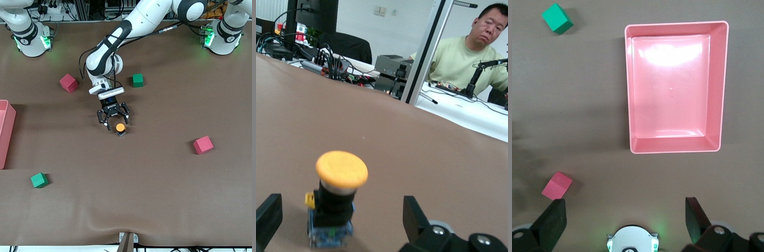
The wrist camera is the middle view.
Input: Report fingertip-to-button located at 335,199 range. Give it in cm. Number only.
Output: 2.6
